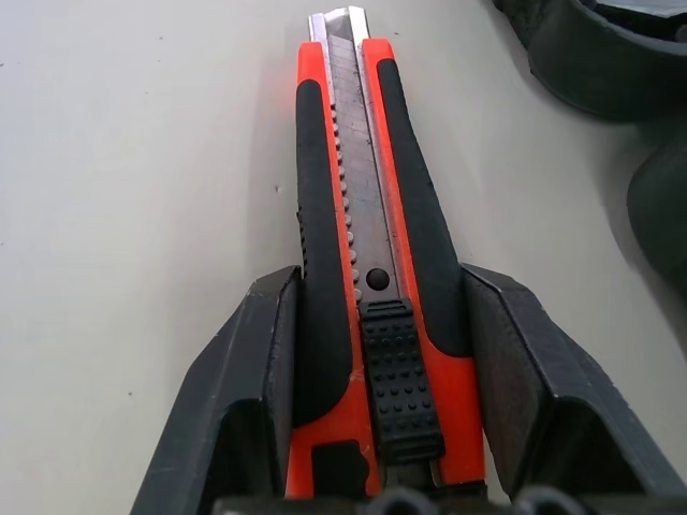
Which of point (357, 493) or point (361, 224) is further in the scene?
point (361, 224)

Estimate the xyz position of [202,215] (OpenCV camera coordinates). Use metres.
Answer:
(-0.034, -0.011, 0.104)

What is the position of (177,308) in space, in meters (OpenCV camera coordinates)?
(-0.037, 0.011, 0.095)

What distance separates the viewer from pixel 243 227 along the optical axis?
0.334 ft

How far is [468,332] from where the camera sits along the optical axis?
87mm

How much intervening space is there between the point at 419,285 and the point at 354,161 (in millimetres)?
39

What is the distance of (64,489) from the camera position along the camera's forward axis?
78 mm

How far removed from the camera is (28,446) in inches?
3.23

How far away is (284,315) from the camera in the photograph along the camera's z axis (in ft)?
0.251

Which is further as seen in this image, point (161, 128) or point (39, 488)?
point (161, 128)

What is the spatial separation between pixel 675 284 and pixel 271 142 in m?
0.106

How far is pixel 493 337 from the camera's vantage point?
0.250 ft

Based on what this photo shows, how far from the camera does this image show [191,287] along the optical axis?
97 millimetres

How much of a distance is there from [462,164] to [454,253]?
0.030 m

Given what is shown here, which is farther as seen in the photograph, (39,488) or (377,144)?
(377,144)

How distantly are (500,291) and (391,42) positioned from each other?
9.2cm

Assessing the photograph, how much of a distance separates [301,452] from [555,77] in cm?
12.1

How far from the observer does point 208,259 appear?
3.93 inches

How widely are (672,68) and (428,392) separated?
0.102 m

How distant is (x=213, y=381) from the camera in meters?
0.064

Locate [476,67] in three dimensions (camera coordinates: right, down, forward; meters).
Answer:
(0.042, -0.061, 0.131)
